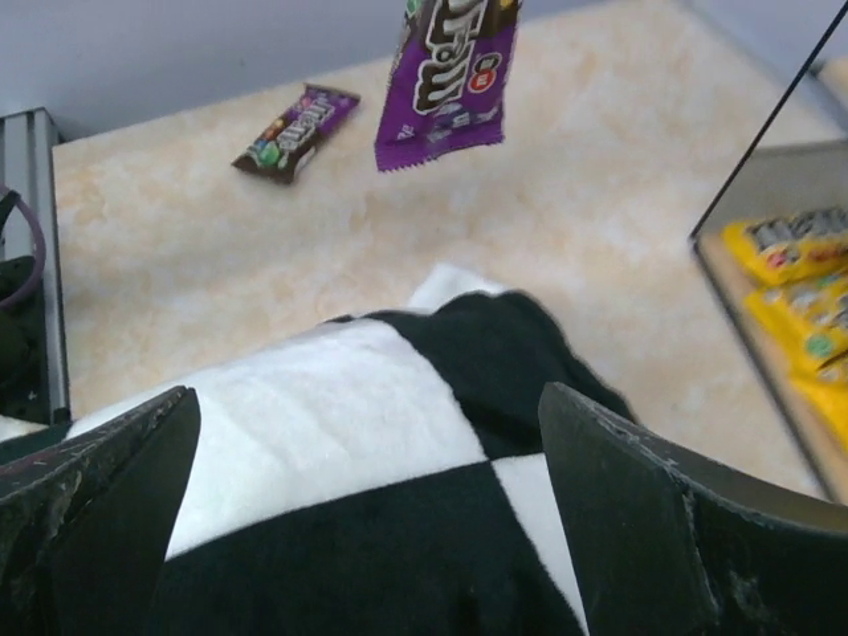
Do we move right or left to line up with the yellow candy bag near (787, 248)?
Right

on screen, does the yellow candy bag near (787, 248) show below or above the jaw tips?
Above

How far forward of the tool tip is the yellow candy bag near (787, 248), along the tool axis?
Around 0.23 metres

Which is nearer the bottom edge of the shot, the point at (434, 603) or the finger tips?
The point at (434, 603)

